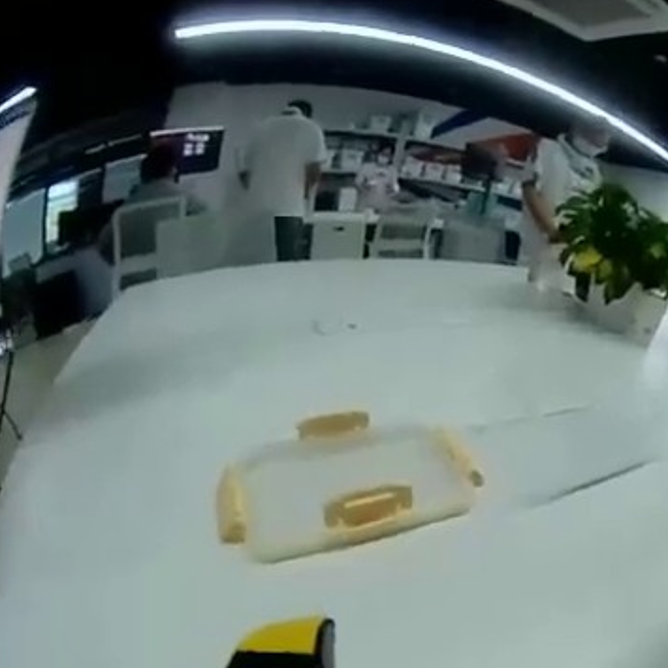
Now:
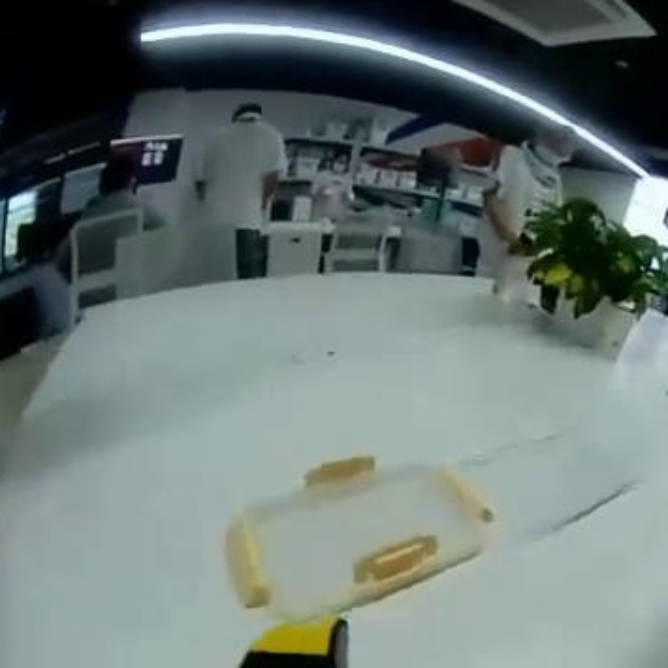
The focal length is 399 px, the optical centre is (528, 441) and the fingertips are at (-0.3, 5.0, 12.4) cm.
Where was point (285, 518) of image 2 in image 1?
[274, 464]
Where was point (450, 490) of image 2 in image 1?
[444, 451]
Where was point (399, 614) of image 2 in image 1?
[368, 562]
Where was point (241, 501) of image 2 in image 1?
[236, 449]
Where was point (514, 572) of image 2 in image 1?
[498, 535]
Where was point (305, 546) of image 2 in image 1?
[290, 492]
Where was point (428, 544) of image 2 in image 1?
[402, 495]
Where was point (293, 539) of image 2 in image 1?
[280, 485]
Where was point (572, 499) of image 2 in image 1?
[578, 472]
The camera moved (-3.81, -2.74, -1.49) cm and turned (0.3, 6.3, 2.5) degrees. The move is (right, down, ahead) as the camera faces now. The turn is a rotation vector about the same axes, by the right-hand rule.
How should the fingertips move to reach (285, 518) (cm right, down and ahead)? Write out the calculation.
In image 1: (274, 464)
Lens distortion: large, but it mostly cancels out here
With the camera's turn undone = (274, 464) rotated by (-0.3, -6.3, -2.5) degrees = (209, 481)
Shift in x = 209 - 285 = -76 px
Pixels from centre = 209 - 528 = -319 px
Depth = (focal length × move right - pixels from centre × move ahead) / shift = (399 × (-3.81) - (-319) × (-1.49)) / (-76) = (-1520.19 - 475.31) / (-76) = -1995.5 / (-76) = 26.3 cm
Right of the camera ≈ -18.8 cm
Down from the camera ≈ 6.0 cm
From the fingertips = (right, down, depth) - fingertips = (-18.8, 6.0, 26.3) - (-0.3, 5.0, 12.4) = (-18.5, 1.0, 13.9) cm
Between the fingers? no
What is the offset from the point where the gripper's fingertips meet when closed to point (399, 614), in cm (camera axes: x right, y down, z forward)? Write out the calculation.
In image 1: (368, 562)
Lens distortion: large, but it mostly cancels out here
With the camera's turn undone = (368, 562) rotated by (-0.3, -6.3, -2.5) degrees = (320, 579)
Shift in x = 320 - 399 = -79 px
Pixels from centre = 320 - 528 = -208 px
Depth = (focal length × move right - pixels from centre × move ahead) / shift = (399 × (-3.81) - (-208) × (-1.49)) / (-79) = (-1520.19 - 309.92) / (-79) = -1830.11 / (-79) = 23.2 cm
Right of the camera ≈ -8.3 cm
Down from the camera ≈ 11.2 cm
From the fingertips = (right, down, depth) - fingertips = (-8.3, 11.2, 23.2) - (-0.3, 5.0, 12.4) = (-8.0, 6.2, 10.8) cm
Between the fingers? no
